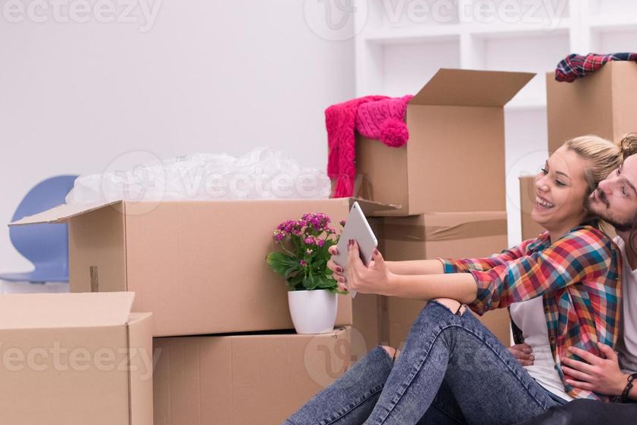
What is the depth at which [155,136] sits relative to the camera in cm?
476

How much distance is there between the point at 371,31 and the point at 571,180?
2.29 metres

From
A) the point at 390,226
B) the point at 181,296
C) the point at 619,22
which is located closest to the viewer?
the point at 181,296

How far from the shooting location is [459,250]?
2.78 meters

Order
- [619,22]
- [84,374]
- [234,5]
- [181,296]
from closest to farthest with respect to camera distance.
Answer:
[84,374] → [181,296] → [619,22] → [234,5]

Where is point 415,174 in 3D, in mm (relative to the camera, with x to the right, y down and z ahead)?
(245, -96, 2728)

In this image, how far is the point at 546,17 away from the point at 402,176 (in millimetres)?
1682

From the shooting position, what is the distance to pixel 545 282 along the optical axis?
201 cm

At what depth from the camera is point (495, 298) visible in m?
2.03

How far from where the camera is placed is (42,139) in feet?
16.3

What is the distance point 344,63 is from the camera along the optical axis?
4468 millimetres

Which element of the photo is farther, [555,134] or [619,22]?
[619,22]

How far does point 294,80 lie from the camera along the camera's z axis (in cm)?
457

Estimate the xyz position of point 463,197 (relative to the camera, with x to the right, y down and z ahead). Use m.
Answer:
(0.38, -0.04, 2.80)

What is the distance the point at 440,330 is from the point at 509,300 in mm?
159

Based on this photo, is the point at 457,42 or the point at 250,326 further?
the point at 457,42

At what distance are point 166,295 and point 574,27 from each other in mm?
2243

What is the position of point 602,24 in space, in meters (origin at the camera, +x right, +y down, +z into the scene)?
(1.06, -0.70, 3.96)

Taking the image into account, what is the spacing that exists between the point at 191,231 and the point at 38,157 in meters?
2.76

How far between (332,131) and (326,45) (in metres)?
1.58

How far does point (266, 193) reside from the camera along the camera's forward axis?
100 inches

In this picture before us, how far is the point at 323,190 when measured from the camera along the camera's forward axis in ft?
8.74

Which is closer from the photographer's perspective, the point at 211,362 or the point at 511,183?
the point at 211,362
